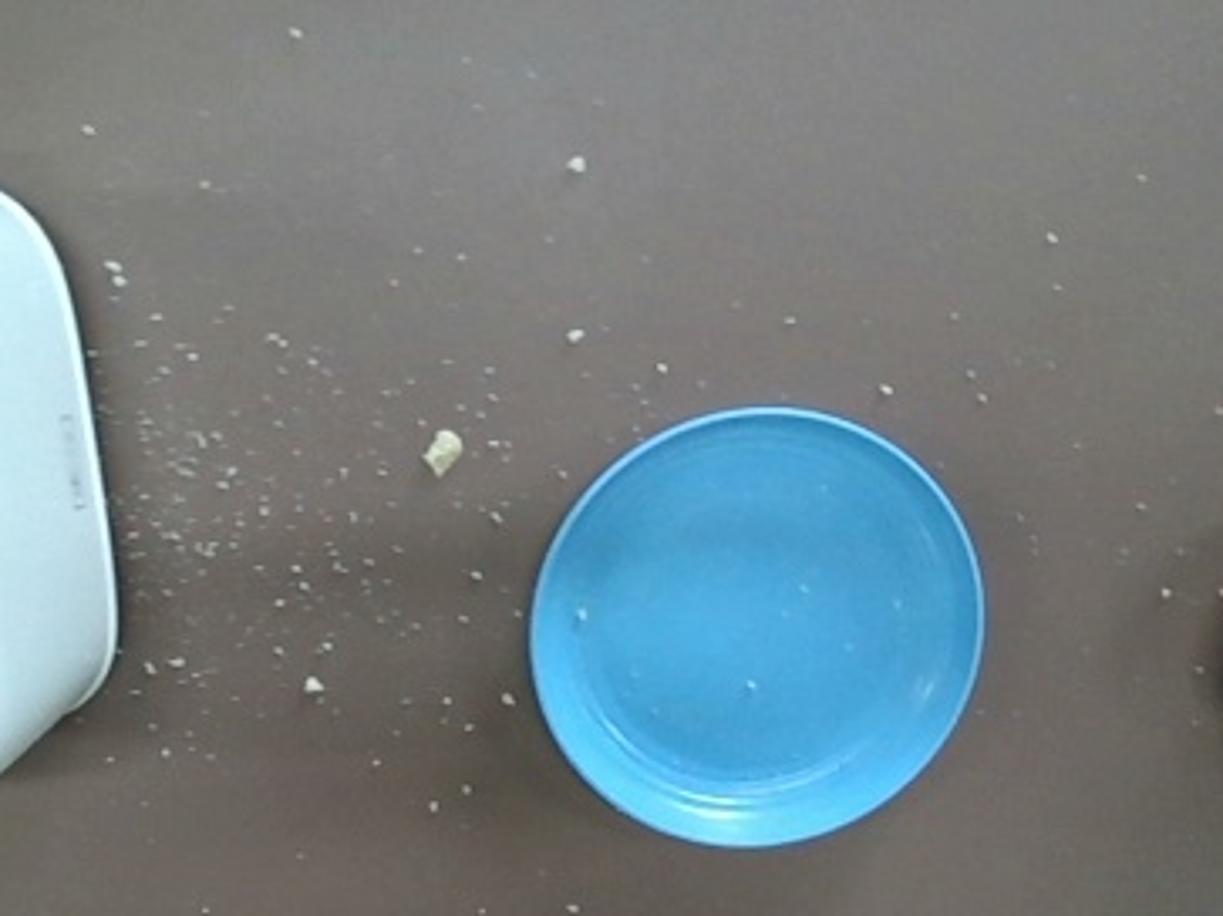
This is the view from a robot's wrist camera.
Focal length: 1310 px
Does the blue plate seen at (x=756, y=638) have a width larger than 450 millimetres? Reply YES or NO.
NO
